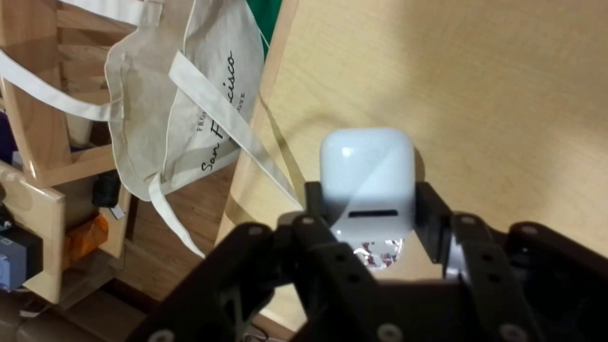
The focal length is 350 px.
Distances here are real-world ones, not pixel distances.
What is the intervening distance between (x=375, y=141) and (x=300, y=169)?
0.331 m

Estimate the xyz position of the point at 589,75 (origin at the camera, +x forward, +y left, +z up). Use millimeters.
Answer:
(353, -286, 97)

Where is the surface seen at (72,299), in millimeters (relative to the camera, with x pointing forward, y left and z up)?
(1710, 1144, -629)

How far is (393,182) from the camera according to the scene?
0.157 m

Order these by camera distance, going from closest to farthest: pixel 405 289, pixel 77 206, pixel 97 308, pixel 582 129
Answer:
pixel 405 289, pixel 582 129, pixel 77 206, pixel 97 308

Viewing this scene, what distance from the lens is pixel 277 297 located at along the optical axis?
58.4cm

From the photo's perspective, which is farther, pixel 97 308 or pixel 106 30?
pixel 97 308

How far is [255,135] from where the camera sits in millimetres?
451

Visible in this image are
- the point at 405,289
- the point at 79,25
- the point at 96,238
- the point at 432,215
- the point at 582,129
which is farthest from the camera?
the point at 96,238

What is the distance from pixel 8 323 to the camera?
1.570 metres

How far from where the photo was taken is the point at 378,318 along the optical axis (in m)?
0.073

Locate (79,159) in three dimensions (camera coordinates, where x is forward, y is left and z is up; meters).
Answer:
(0.545, 0.354, 0.019)

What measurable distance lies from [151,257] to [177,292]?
6.726 feet

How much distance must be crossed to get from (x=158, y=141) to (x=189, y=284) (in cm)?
57.0

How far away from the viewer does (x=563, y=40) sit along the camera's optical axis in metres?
0.349

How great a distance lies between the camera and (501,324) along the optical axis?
2.83 inches

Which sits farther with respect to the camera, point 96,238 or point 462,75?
point 96,238

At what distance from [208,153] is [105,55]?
211 millimetres

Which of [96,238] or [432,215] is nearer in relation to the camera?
[432,215]

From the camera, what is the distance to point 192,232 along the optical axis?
1781mm

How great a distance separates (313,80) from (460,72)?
0.170 m

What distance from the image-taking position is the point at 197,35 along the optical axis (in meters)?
0.437

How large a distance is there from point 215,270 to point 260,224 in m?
0.028
